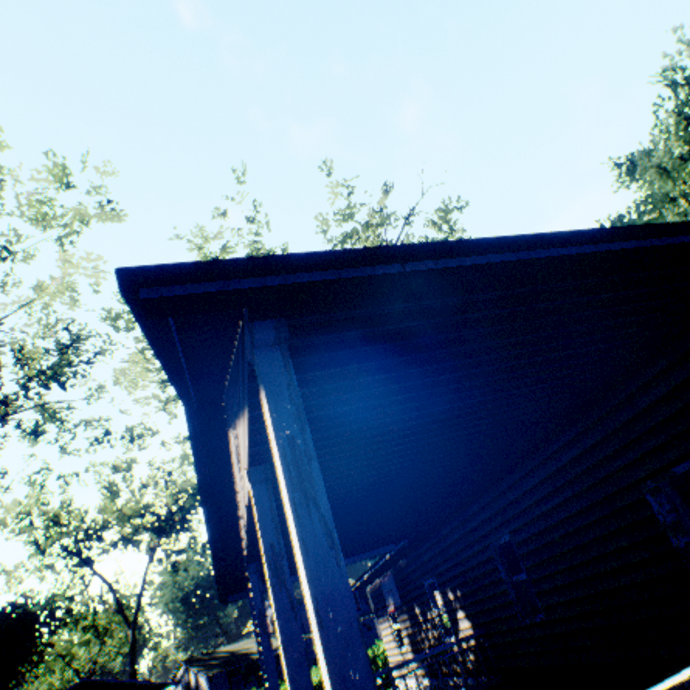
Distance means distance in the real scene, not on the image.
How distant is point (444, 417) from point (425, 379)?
49.3 inches

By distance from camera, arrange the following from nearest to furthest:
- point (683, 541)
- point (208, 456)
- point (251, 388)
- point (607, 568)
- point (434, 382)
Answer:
1. point (251, 388)
2. point (434, 382)
3. point (683, 541)
4. point (607, 568)
5. point (208, 456)

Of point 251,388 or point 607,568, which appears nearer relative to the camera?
point 251,388

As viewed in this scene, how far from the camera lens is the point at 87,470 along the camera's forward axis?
2259 cm

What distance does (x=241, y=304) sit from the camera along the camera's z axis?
2648mm

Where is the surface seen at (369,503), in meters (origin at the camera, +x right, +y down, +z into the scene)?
(0.42, 2.55, 8.03)

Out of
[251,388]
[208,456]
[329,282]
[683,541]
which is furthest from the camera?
[208,456]

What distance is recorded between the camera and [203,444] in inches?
344

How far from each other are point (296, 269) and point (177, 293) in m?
0.60

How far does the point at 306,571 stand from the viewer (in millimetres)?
2344

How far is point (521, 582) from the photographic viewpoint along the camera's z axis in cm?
1213

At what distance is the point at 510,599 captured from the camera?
1014cm

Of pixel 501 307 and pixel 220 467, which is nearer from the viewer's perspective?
pixel 501 307

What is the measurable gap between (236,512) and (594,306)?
8112 millimetres

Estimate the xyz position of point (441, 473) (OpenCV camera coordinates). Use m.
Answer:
(1.54, 2.05, 7.81)

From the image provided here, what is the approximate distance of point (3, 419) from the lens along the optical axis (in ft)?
66.4

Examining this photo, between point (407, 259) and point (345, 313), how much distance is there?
0.61 m

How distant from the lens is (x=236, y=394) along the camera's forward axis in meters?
5.05

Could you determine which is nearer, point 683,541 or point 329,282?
point 329,282

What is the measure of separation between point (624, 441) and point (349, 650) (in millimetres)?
5868

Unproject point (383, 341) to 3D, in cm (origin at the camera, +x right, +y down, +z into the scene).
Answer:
(30, -2, 369)

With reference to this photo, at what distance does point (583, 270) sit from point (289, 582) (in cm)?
369

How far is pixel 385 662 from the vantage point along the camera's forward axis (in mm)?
26661
